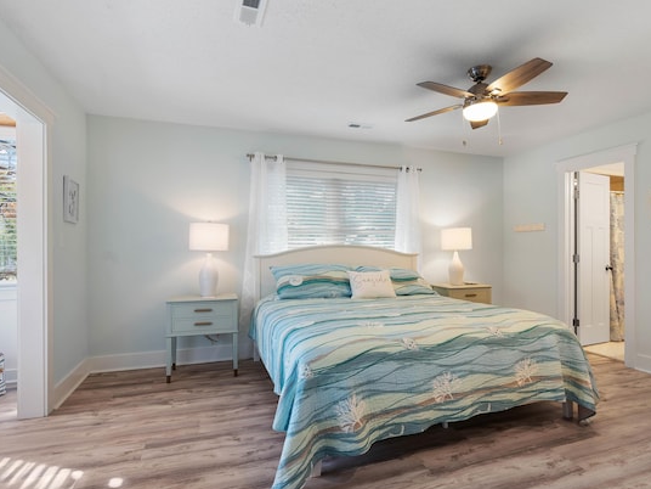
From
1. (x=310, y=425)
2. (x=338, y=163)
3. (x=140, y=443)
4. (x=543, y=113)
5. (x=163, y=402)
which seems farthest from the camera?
(x=338, y=163)

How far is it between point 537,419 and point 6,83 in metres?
3.82

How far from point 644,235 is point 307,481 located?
3634 mm

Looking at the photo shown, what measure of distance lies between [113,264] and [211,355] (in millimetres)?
1304

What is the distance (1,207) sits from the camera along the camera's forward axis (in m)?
3.24

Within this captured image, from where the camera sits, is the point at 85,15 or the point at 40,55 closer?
the point at 85,15

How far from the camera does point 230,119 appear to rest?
3.53 metres

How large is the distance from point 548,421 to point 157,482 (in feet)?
7.70

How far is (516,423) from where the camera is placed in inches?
90.1

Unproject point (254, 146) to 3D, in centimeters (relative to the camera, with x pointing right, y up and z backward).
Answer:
(-77, 106, -386)

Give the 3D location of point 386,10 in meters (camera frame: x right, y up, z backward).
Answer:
(0.33, 1.24, -1.86)

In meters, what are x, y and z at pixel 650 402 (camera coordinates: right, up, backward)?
(2.40, -1.16, -2.57)

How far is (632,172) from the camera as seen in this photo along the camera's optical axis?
10.9 feet

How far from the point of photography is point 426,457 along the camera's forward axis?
1.94m

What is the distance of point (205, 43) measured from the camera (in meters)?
2.21

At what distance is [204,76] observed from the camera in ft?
8.65

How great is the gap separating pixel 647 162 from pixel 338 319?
330 cm

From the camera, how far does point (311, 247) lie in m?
3.87

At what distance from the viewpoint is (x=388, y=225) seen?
14.0ft

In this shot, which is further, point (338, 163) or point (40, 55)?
point (338, 163)

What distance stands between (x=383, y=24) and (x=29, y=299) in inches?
112

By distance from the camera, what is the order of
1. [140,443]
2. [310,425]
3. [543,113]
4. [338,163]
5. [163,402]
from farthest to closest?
[338,163]
[543,113]
[163,402]
[140,443]
[310,425]

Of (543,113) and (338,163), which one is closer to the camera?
(543,113)
